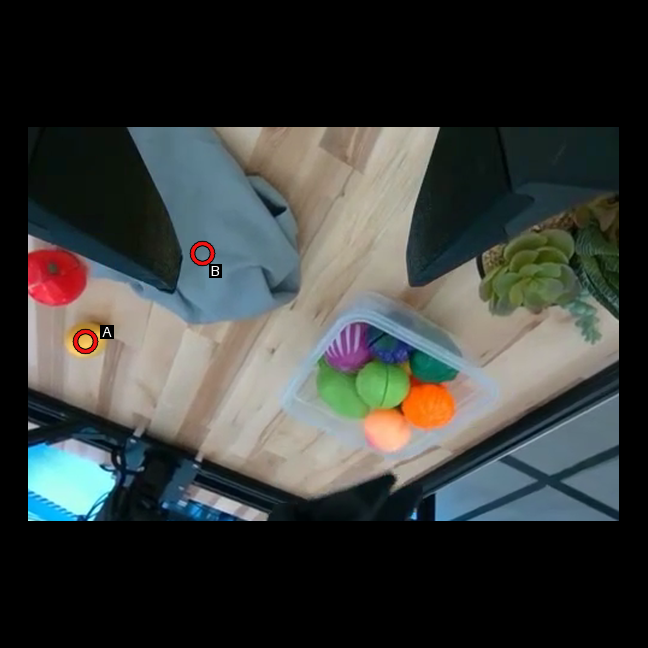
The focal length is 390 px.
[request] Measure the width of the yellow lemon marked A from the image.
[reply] 47 mm.
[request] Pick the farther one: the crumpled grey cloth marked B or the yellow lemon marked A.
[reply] The yellow lemon.
